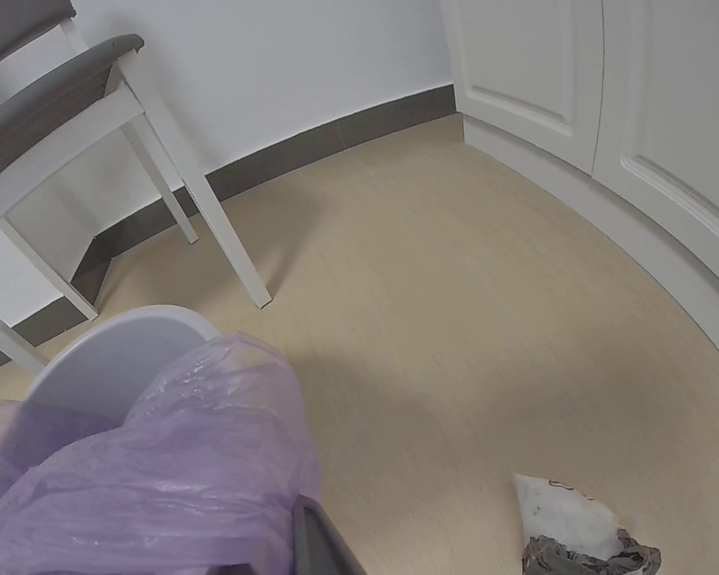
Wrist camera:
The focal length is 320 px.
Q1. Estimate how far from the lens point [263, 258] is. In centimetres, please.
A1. The camera is 64 centimetres from point [263, 258].

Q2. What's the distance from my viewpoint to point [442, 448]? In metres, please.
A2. I'd estimate 0.33 metres.

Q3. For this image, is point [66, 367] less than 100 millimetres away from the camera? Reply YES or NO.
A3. NO.

